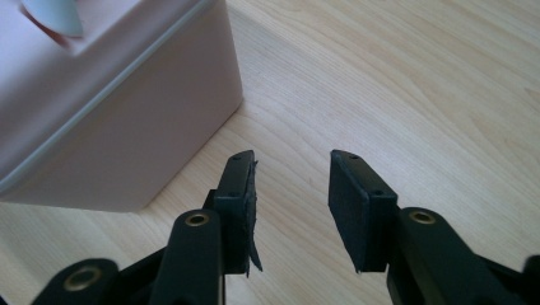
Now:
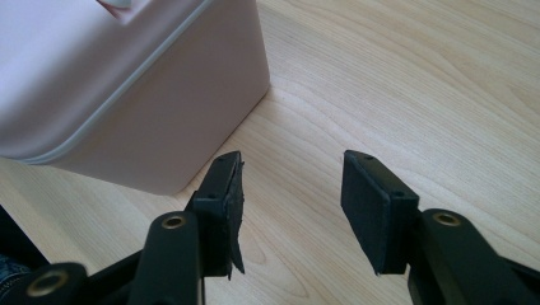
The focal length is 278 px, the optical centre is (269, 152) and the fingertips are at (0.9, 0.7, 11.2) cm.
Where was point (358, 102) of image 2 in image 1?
[330, 122]
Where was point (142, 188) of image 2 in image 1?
[103, 208]
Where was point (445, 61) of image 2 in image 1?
[415, 87]
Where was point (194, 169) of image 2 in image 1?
[159, 185]
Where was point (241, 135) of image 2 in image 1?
[210, 150]
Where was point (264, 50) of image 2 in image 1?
[237, 65]
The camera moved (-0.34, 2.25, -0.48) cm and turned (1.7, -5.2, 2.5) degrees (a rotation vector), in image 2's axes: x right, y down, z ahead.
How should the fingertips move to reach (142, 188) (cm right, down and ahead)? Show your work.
Match in image 1: (103, 208)
Lens distortion: small
Without the rotation = (103, 208) rotated by (-1.7, 5.2, -2.5) degrees = (137, 220)
Disparity in y = 220 - 188 = 32 px
Pixels from centre = 220 - 152 = 68 px
Depth = (focal length * move down - pixels from centre * move ahead) / disparity = (278 * 2.25 - 68 * (-0.48)) / 32 = (625.5 - (-32.64)) / 32 = 658.14 / 32 = 20.6 cm
Right of the camera = (x - centre x) * depth / focal length = (142 - 269) * 20.6 / 278 = -9.4 cm
Down from the camera = (y - centre y) * depth / focal length = (188 - 152) * 20.6 / 278 = 2.7 cm
Offset = (right, down, depth) - fingertips = (-9.4, 2.7, 20.6) - (0.9, 0.7, 11.2) = (-10.3, 2.0, 9.4) cm
Would closing now pinch that exact spot? no
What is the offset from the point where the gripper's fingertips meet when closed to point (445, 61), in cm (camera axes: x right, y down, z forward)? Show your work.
Match in image 1: (415, 87)
Lens distortion: small
Without the rotation = (415, 87) rotated by (-1.7, 5.2, -2.5) degrees = (445, 85)
Disparity in y = 85 - 61 = 24 px
Pixels from centre = 85 - 152 = -67 px
Depth = (focal length * move down - pixels from centre * move ahead) / disparity = (278 * 2.25 - (-67) * (-0.48)) / 24 = (625.5 - 32.16) / 24 = 593.34 / 24 = 24.7 cm
Right of the camera = (x - centre x) * depth / focal length = (445 - 269) * 24.7 / 278 = 15.6 cm
Down from the camera = (y - centre y) * depth / focal length = (61 - 152) * 24.7 / 278 = -8.1 cm
Offset = (right, down, depth) - fingertips = (15.6, -8.1, 24.7) - (0.9, 0.7, 11.2) = (14.7, -8.8, 13.5) cm
Would closing now pinch that exact spot? no
